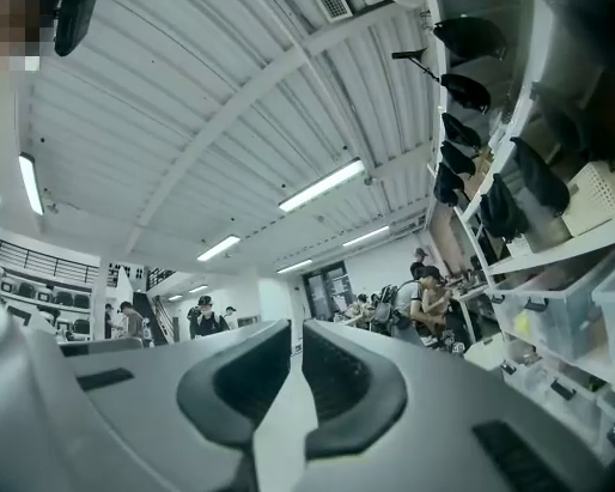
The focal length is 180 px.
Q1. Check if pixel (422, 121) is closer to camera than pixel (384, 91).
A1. No

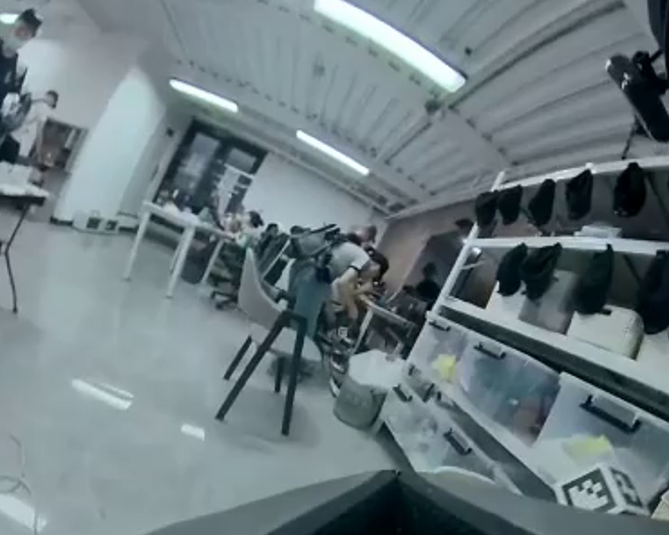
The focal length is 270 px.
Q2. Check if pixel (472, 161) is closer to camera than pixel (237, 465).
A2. No

